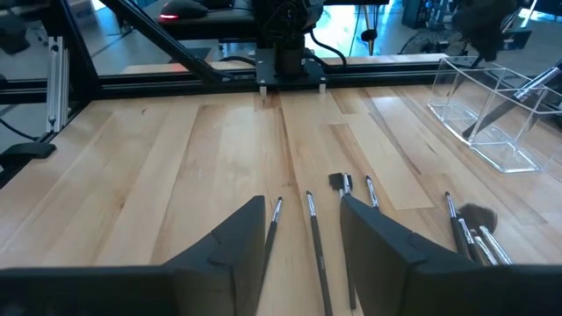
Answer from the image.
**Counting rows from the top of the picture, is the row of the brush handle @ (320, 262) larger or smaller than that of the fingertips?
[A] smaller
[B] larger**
[B] larger

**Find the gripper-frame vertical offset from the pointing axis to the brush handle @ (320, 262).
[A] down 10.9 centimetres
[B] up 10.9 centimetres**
[A] down 10.9 centimetres

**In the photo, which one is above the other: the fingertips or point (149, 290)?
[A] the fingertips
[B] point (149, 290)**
[A] the fingertips

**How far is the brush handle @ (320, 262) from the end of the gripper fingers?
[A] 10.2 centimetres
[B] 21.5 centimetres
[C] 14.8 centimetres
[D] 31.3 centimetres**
[C] 14.8 centimetres

